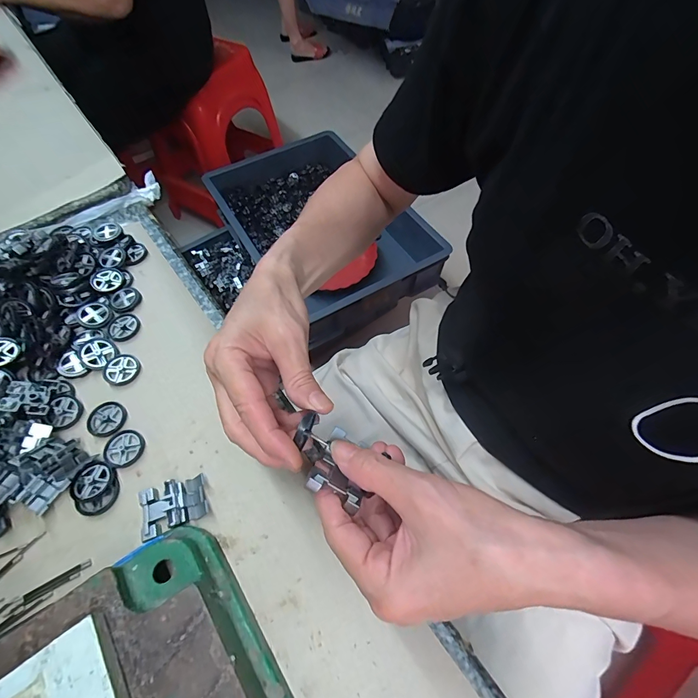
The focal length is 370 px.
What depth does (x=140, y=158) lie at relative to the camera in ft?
5.237

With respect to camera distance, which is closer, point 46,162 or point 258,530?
point 258,530

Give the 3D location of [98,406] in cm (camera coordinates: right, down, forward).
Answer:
(-19.8, 4.5, 29.6)

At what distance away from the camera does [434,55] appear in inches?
9.41

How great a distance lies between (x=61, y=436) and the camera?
286 mm

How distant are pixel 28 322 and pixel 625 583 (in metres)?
0.439

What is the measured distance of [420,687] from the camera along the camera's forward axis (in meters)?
0.204

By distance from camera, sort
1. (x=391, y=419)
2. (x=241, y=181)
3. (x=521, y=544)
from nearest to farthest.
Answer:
(x=521, y=544) < (x=391, y=419) < (x=241, y=181)

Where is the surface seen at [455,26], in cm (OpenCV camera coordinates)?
(6.2, -18.8, 21.8)

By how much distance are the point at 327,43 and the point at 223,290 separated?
1.984 metres

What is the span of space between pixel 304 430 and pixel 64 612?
0.153 m

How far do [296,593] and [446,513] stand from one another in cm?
12.1

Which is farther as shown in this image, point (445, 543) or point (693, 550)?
point (693, 550)

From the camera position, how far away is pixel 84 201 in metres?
0.405

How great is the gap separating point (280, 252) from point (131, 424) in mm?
176

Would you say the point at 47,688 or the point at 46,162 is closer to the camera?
the point at 47,688

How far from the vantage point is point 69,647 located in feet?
0.580

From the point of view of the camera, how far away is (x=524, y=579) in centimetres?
16.1

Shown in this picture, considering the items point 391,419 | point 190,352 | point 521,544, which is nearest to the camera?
point 521,544

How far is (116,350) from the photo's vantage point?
0.320 metres

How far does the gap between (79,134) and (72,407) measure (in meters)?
0.516

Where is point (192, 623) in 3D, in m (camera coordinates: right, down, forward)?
(-0.079, 0.139, 0.190)

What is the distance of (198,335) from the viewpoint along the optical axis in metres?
0.333
